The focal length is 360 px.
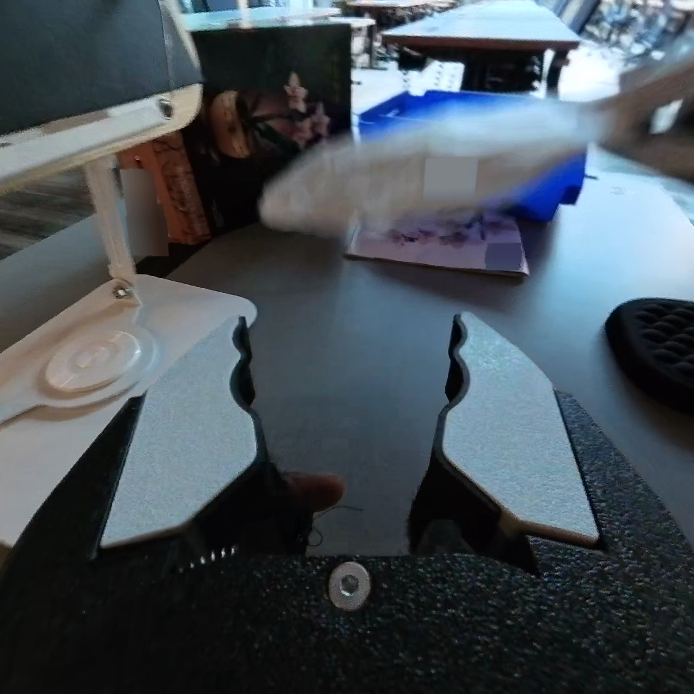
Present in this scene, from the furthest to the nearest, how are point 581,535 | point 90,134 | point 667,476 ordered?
1. point 667,476
2. point 90,134
3. point 581,535

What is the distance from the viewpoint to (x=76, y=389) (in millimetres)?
252

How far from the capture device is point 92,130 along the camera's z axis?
18.1 centimetres

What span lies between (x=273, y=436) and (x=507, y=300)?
0.25 meters

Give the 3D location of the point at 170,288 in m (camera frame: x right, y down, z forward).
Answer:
(-0.172, -0.058, 0.350)

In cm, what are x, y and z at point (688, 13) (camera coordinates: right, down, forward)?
(399.6, -390.7, 403.0)

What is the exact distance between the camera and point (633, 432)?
0.24 metres

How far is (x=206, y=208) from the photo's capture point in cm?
40.3

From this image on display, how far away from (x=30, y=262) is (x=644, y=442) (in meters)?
0.58

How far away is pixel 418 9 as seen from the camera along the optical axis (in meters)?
4.77

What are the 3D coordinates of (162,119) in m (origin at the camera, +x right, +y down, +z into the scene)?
(-0.112, -0.140, 0.216)

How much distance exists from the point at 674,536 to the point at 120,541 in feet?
0.30

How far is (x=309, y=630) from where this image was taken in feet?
0.15

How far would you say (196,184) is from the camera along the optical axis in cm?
38.2

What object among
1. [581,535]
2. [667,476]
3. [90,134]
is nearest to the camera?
[581,535]

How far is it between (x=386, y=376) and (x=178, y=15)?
295 millimetres

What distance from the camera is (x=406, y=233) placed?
0.43m

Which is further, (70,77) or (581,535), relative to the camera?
(70,77)

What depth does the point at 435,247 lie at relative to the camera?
40.9cm

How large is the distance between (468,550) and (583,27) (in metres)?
2.22

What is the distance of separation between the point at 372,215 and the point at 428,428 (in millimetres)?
141

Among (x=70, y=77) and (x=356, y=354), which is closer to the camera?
(x=70, y=77)
